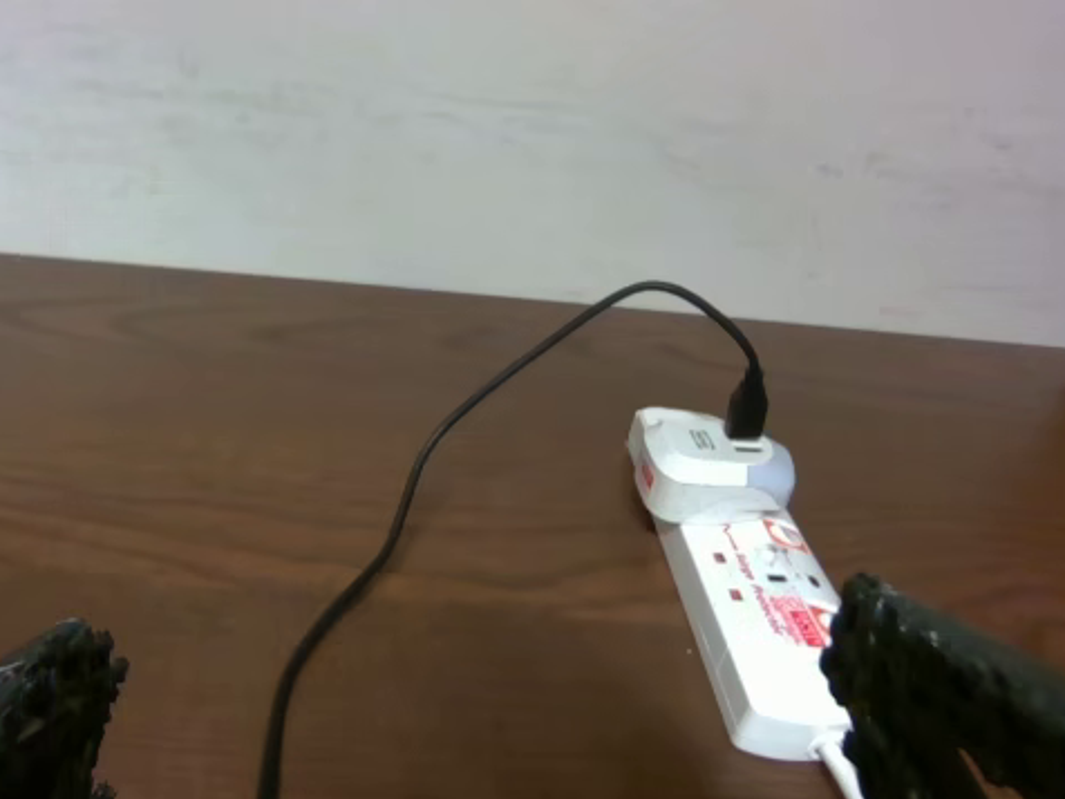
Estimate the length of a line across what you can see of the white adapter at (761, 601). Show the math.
Actual size ≈ 15.8 cm
Opposite edges: (691, 413), (819, 757)
Apparent size = √((819 − 691)² + (757 − 413)²) = 367 px
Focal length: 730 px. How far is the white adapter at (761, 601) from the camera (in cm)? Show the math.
Distance from the camera = focal length × actual size / apparent size = 730 × 15.8 / 367 = 31.4 cm
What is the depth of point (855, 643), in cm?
8.3
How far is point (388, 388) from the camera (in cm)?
48.0
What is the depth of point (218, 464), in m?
0.394
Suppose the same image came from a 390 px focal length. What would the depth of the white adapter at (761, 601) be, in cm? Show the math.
Distance from the camera = focal length × actual size / apparent size = 390 × 15.8 / 367 = 16.8 cm
